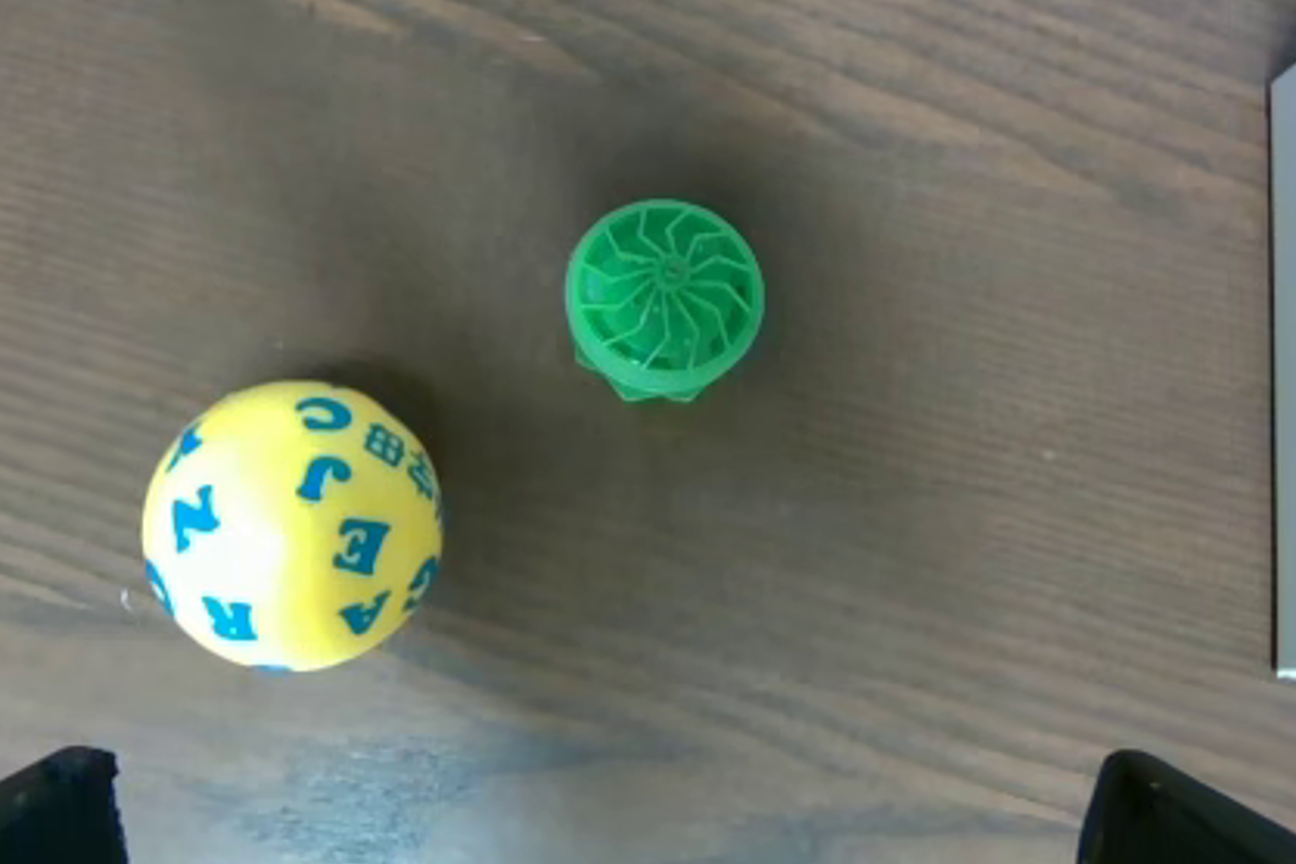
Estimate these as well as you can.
Q: If the green toy is nudged a bit to the right in the camera view, does the horizontal gap between it and the yellow ball shrink?
A: no
Q: A crop window is centered on the yellow ball. To re-center it on the green toy, which way should it slide, left or right?
A: right
Q: Viewed upside down, would the green toy look higher in the photo than the yellow ball?
A: no
